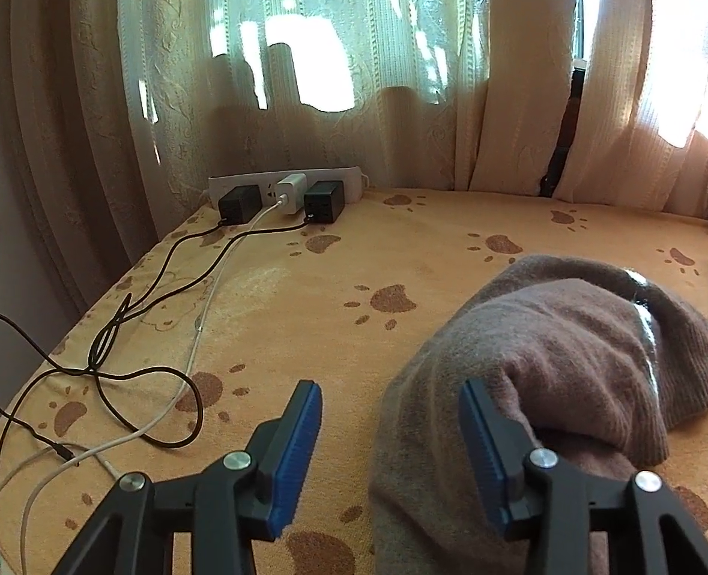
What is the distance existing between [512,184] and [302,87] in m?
0.345

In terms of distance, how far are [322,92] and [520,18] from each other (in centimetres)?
29.5

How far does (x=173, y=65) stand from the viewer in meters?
0.458

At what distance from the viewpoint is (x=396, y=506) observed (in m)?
0.159

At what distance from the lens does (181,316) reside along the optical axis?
348mm

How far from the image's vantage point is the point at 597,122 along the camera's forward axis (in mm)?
377

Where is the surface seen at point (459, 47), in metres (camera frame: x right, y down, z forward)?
(0.129, -0.314, 0.390)

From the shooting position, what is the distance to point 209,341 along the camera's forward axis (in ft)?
1.027

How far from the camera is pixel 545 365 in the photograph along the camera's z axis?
13.7 centimetres

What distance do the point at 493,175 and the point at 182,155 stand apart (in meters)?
0.501

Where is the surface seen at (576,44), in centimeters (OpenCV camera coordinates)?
(27.4, -31.6, 33.1)

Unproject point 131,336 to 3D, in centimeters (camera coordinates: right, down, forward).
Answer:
(-23.0, 4.8, 32.9)

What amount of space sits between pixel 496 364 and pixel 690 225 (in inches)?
22.75

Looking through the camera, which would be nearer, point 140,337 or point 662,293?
point 662,293

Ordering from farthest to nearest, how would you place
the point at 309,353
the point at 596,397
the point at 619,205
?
the point at 619,205 → the point at 309,353 → the point at 596,397

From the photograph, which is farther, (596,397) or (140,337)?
(140,337)

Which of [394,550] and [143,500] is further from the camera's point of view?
[394,550]

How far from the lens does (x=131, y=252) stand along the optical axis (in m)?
0.697

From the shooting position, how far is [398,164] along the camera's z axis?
21.54 inches

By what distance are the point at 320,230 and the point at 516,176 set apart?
0.951ft

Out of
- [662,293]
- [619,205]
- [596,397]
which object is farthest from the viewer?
[619,205]

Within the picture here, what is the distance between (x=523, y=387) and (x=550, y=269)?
124 mm

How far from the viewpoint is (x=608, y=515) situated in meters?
0.055
